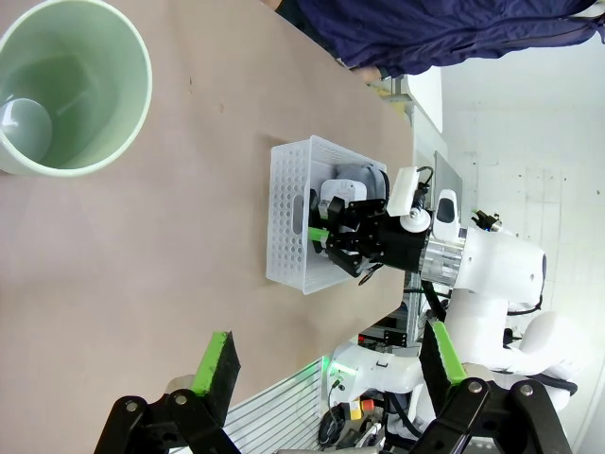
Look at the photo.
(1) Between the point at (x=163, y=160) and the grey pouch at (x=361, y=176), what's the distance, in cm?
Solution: The distance is about 37.7 cm.
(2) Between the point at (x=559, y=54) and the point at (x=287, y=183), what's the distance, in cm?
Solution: The distance is about 365.3 cm.
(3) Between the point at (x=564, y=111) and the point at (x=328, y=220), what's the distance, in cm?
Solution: The distance is about 346.3 cm.
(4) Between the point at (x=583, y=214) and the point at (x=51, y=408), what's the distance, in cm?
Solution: The distance is about 380.9 cm.
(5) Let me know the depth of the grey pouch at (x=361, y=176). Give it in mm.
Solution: About 613 mm from the camera.
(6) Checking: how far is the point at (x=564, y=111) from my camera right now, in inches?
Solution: Approximately 99.4 in.
